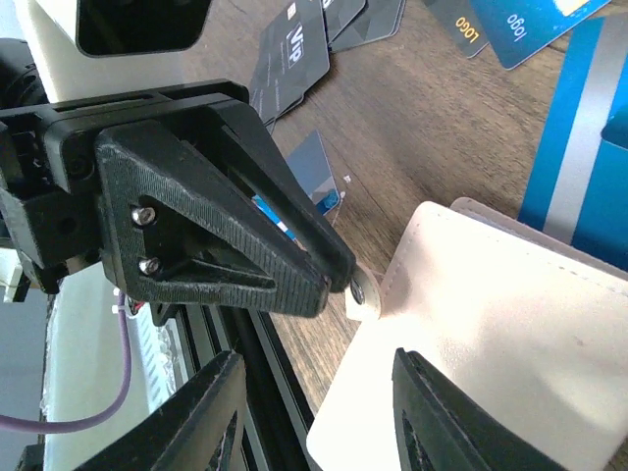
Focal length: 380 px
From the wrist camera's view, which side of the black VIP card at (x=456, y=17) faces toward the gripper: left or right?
left
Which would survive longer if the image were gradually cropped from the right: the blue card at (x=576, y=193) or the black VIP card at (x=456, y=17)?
the black VIP card
